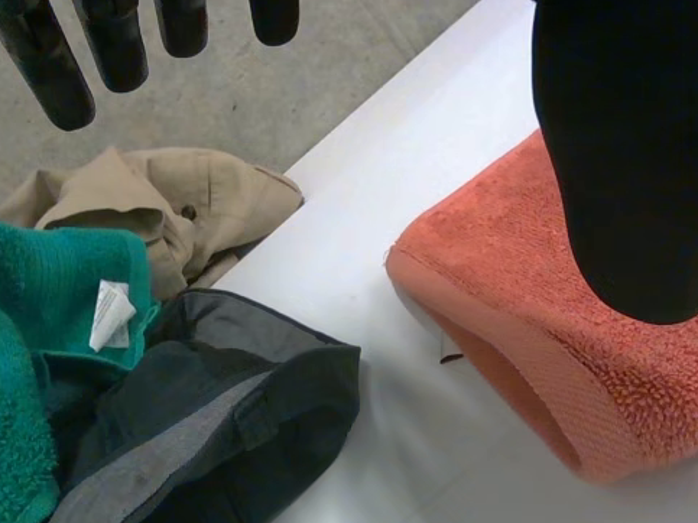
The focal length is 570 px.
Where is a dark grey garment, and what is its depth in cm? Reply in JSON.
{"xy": [234, 412], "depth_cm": 19.6}
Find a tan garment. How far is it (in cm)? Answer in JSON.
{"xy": [195, 202], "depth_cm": 57.5}
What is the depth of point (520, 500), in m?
0.179
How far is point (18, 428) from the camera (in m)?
0.206
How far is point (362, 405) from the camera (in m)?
0.266
